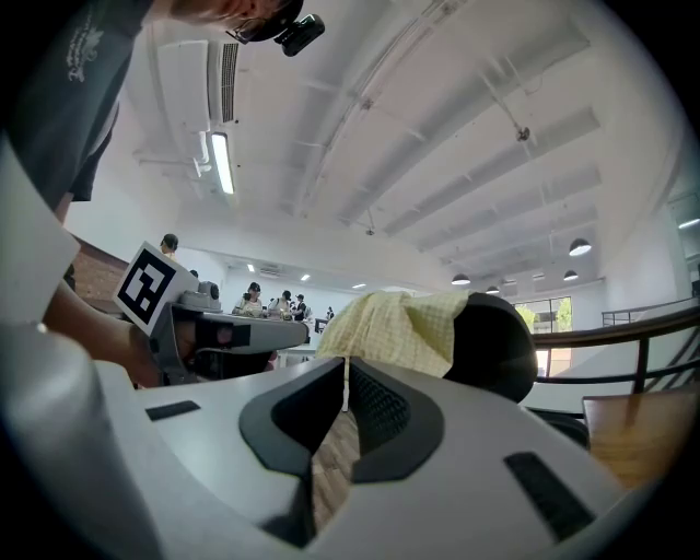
> I'd like the distance from the camera to the garment located at (x=399, y=325).
a: 0.03 metres
b: 0.01 metres
c: 0.07 metres
d: 0.15 metres
d
> Distance, the point at (x=348, y=254) to the garment located at (x=399, y=325)?
a: 14.25 metres
b: 4.43 metres
c: 7.95 metres
d: 25.54 metres
b
> Find the difference in distance from the camera, the point at (x=348, y=254) versus the point at (x=353, y=165).
a: 4.55 metres
b: 2.91 metres
c: 1.86 metres
c
> Tell me how far into the scene the point at (x=410, y=226) sits, measured from the camera.
a: 1.01 metres
b: 2.15 metres
c: 4.55 metres
c
> Tell me how far it is between the point at (x=410, y=226) and the point at (x=468, y=203).
a: 1.70 metres
b: 2.60 metres
a
> i need the depth for the point at (x=387, y=160)
a: 3.65 metres
b: 2.51 metres
c: 1.73 metres
b
> What's the z-distance of the point at (x=468, y=203) from the camera?
a: 0.87 metres
b: 3.24 metres
c: 0.45 metres
d: 1.68 metres
b
> What's the range from the camera to the point at (x=448, y=174)?
a: 2.63 metres
b: 1.80 metres
c: 0.85 metres
d: 1.24 metres
a
